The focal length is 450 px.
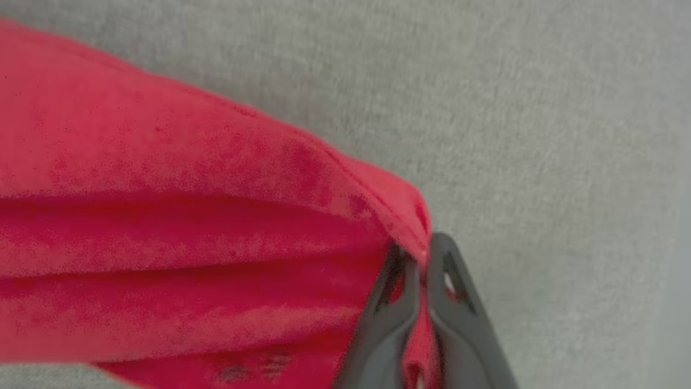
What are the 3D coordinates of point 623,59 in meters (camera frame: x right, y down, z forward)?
(0.124, -0.062, 0.184)

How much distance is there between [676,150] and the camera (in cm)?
20.1

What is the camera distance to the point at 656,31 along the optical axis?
194mm

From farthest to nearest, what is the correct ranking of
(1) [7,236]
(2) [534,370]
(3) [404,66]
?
(2) [534,370]
(3) [404,66]
(1) [7,236]

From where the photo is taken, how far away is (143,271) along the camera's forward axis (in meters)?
0.126

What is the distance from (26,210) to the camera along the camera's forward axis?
0.116m

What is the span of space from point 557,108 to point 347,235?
0.106 metres

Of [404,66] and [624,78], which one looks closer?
[404,66]

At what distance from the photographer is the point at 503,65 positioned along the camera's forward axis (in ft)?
0.531

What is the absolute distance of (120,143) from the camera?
11.5 centimetres

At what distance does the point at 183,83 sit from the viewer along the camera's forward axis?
12.7 cm

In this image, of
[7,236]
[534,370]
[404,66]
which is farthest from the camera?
[534,370]

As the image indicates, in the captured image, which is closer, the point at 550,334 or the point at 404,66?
the point at 404,66

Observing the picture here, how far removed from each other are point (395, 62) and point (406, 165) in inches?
1.34

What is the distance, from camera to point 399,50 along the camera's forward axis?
148mm

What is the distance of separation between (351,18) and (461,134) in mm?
54

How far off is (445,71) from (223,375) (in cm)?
12.2

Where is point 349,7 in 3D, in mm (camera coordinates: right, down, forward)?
(2, -58, 142)

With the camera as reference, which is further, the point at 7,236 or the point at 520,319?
the point at 520,319

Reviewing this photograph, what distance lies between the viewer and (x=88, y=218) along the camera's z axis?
118 mm

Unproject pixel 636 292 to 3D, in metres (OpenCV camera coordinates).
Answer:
(0.141, 0.047, 0.193)

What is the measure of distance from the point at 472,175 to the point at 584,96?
0.218 ft

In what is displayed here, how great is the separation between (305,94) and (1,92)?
0.235 feet
